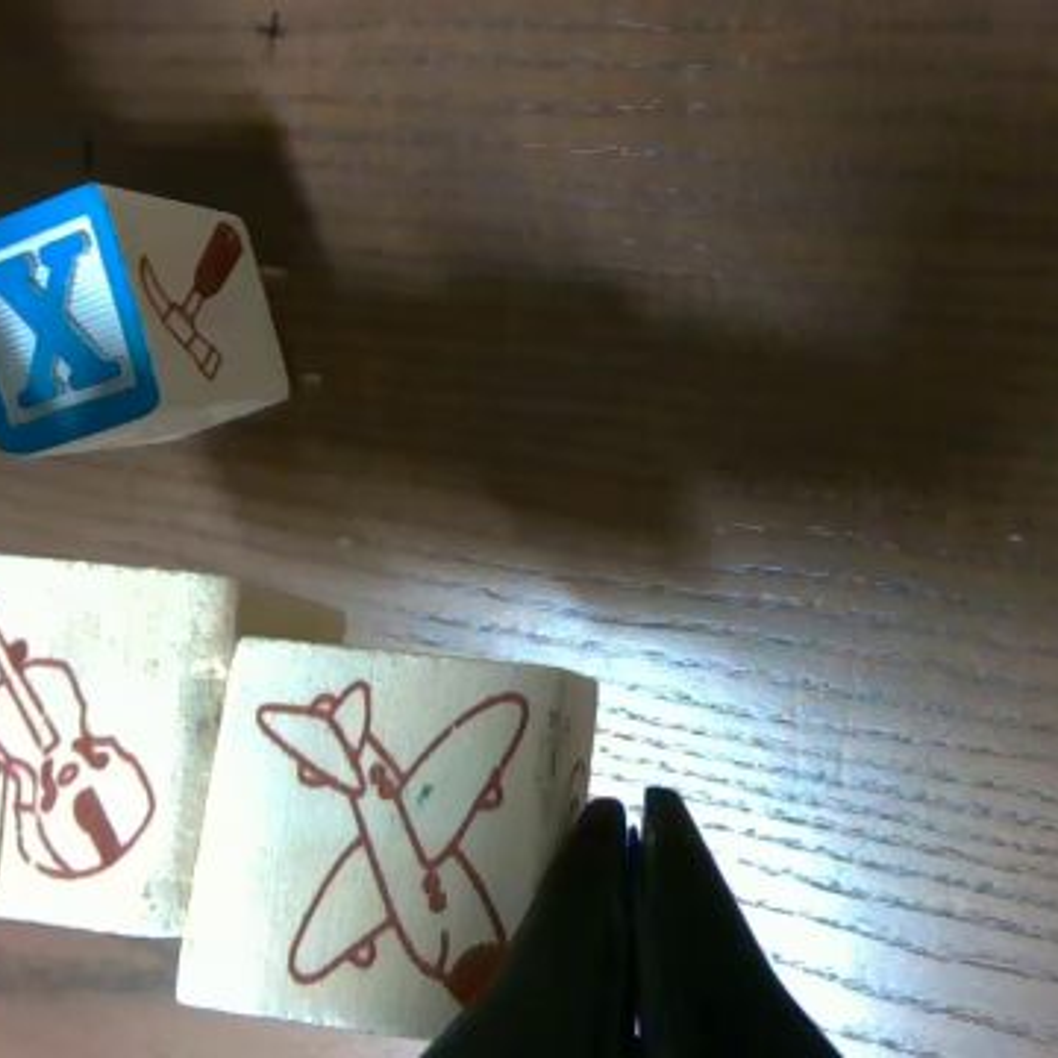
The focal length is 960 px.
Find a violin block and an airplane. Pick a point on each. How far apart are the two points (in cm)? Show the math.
Violin block: pixel (66, 692), depth ≈ 8.7 cm
Airplane: pixel (404, 886), depth ≈ 8.1 cm
Difference across the image ≈ 3.6 cm
Depth difference = 8.7 − 8.1 = 0.6 cm
Distance = √(difference across the image² + depth difference²) = √(3.6² + 0.6²) = 3.6 cm
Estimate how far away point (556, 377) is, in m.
0.139
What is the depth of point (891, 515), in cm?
13.0
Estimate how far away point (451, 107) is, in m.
0.136
